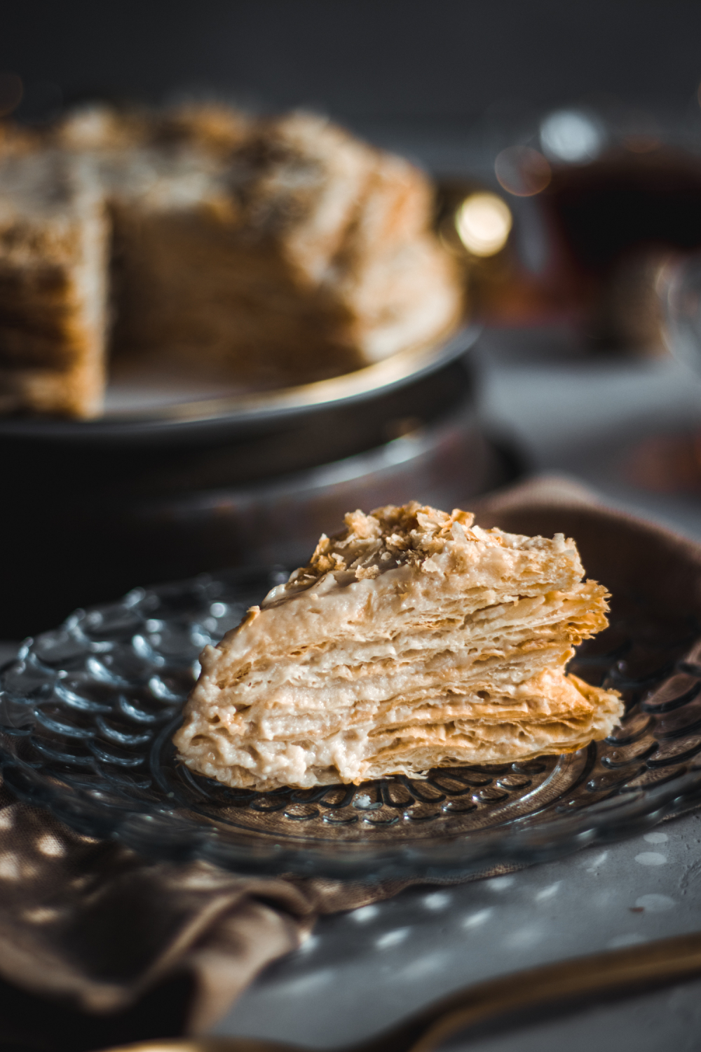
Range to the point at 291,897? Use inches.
Looks like 13.6 inches.

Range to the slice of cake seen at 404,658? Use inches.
Looks like 15.0 inches.

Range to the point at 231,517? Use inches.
Looks like 20.1 inches.

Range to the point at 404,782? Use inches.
Looks like 14.8 inches.

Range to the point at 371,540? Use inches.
Looks like 15.5 inches.

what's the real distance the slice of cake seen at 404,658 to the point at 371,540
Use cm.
Looks like 3.2 centimetres.

